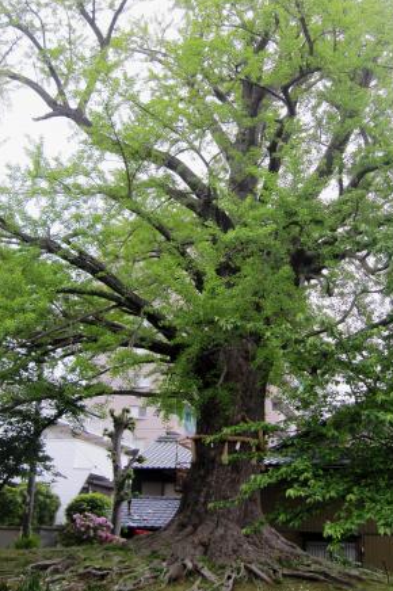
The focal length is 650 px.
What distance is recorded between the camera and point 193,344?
9101 millimetres

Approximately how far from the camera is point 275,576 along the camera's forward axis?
31.0 feet

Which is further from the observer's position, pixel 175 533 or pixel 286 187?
pixel 175 533

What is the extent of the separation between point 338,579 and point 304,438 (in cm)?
362

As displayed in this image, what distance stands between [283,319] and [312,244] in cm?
134

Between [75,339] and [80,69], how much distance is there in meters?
4.56

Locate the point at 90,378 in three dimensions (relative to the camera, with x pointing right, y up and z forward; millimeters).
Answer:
(-1690, -1323, 10460)

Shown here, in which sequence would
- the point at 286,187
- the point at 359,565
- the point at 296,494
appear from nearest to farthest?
the point at 296,494, the point at 286,187, the point at 359,565

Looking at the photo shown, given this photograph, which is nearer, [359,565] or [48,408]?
[359,565]

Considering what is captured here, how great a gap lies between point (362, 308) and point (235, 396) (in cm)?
312

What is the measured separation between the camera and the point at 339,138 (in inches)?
404

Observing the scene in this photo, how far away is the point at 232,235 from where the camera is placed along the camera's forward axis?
27.4ft

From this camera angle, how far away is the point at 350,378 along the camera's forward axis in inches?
261

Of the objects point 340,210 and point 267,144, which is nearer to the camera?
point 340,210

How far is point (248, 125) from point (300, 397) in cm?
547

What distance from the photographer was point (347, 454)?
270 inches

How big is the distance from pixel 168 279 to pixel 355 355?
10.3 ft

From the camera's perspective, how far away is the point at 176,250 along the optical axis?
32.3ft

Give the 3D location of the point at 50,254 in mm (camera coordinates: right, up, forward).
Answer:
(-2152, 615, 9665)

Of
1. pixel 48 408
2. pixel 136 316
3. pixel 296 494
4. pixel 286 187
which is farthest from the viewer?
pixel 48 408

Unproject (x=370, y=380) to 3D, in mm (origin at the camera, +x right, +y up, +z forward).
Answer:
(1785, -868, 6606)

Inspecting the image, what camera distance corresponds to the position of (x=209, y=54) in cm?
1001

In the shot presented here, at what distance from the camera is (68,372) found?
10.4 m
